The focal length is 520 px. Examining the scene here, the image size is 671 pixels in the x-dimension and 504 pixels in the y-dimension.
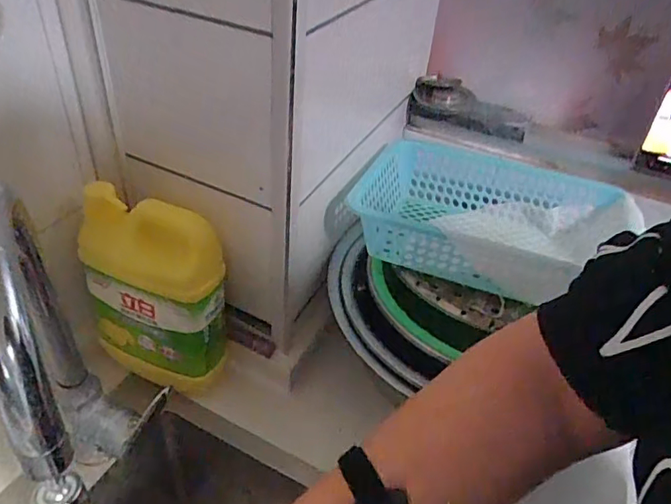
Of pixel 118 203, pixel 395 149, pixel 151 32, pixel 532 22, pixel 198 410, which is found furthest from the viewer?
pixel 532 22

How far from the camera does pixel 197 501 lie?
0.68m

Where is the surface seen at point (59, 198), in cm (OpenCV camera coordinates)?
(-27.6, -5.3, 52.2)

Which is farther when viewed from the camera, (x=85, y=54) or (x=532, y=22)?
(x=532, y=22)

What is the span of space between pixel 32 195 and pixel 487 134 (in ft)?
1.78

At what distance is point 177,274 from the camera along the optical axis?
0.48 metres

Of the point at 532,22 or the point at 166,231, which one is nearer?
the point at 166,231

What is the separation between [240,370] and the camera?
0.62 meters

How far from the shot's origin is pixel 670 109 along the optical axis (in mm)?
616

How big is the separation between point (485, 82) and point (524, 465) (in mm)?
636

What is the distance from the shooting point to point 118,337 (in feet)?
1.85

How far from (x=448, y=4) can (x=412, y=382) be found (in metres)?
0.49

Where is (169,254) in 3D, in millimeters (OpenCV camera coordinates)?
(-152, 3, 480)

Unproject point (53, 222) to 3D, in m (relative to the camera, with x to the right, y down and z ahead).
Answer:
(-0.286, -0.030, 0.531)

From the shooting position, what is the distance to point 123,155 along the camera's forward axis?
537 millimetres

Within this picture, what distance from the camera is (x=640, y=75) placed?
2.112 ft

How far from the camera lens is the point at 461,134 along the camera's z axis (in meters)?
0.71

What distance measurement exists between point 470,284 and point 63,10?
45.3 cm

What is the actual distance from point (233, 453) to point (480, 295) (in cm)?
30.7

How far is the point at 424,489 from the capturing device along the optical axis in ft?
1.10

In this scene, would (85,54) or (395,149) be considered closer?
(85,54)

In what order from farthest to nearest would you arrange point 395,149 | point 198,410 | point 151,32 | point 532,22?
point 532,22 → point 395,149 → point 198,410 → point 151,32

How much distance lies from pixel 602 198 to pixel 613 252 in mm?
346
